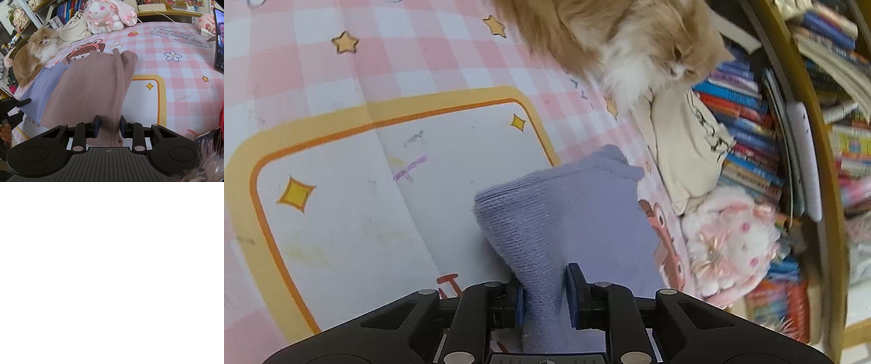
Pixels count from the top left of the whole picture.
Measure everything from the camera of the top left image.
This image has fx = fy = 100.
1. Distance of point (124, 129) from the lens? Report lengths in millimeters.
93 mm
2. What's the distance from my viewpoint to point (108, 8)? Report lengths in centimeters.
28.7 cm
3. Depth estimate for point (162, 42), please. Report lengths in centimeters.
23.9 cm
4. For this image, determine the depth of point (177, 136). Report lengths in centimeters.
6.4 cm
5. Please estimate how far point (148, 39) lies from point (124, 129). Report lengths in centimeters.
28.1 cm
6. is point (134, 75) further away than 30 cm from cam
No
